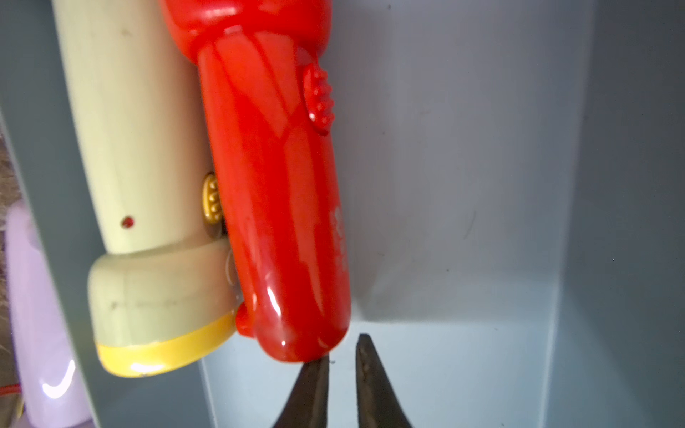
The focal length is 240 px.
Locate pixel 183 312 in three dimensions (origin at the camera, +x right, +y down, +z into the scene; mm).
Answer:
(-48, 28, 73)

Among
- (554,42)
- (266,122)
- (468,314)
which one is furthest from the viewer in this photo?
(468,314)

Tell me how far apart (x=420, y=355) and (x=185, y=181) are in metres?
0.12

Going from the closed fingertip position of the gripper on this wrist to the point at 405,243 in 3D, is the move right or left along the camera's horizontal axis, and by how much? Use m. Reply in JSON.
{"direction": "right", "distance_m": 0.027}

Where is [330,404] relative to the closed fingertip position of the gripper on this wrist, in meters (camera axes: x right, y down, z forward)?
(-0.006, 0.042, 0.028)

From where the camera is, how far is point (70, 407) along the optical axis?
0.323ft

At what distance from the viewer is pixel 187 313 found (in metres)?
0.07

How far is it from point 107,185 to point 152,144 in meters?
0.02

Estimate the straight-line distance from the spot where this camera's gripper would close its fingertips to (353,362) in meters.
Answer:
0.03

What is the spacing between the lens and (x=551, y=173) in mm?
90

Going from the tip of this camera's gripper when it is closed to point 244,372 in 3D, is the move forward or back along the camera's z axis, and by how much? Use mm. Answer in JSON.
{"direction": "forward", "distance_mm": 31}

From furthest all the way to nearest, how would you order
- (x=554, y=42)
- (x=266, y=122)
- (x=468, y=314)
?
1. (x=468, y=314)
2. (x=554, y=42)
3. (x=266, y=122)

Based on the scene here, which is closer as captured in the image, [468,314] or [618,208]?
[618,208]

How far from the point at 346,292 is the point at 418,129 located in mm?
62

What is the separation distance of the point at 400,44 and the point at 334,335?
9.7 cm

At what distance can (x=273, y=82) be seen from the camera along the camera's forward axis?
61 millimetres

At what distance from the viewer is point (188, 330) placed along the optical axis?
7.4cm

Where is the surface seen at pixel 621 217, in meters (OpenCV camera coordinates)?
(0.092, 0.002, 0.078)

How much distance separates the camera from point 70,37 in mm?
67

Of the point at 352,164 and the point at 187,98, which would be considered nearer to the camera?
the point at 187,98

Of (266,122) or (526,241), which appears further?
(526,241)

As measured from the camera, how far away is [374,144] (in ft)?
0.31

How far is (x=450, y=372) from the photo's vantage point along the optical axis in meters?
0.11

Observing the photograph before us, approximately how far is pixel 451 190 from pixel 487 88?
3.6cm

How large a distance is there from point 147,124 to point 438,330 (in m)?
0.13

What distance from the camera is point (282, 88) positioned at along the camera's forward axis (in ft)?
0.20

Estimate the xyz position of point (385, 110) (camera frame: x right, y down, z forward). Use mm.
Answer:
(17, -36, 92)
